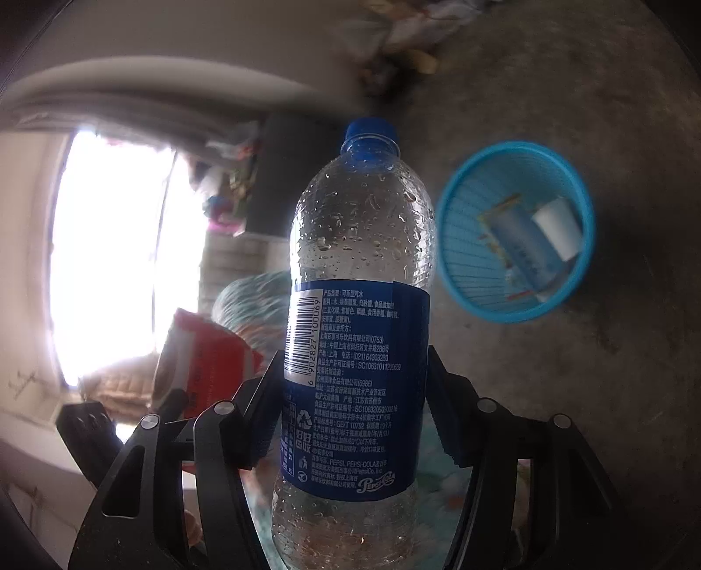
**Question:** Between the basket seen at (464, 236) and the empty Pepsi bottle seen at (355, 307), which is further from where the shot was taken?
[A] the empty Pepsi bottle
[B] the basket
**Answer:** [B] the basket

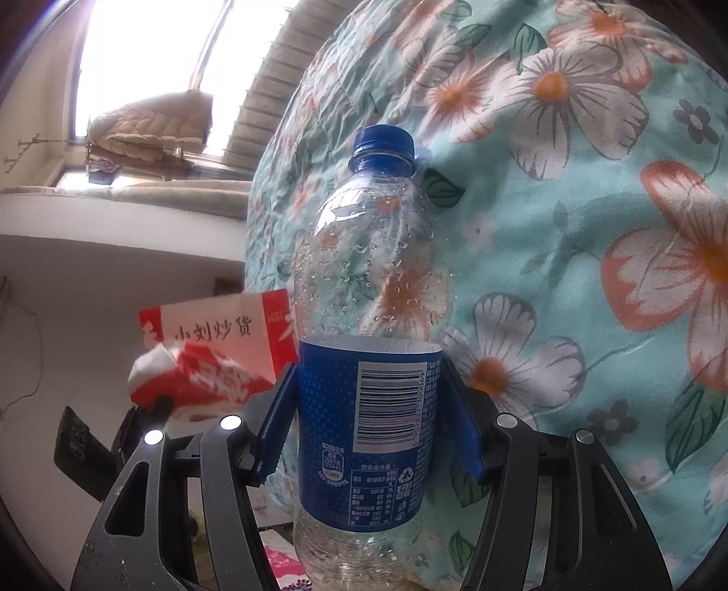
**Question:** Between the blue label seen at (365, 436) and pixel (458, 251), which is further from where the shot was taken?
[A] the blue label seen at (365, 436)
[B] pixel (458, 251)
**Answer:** [B] pixel (458, 251)

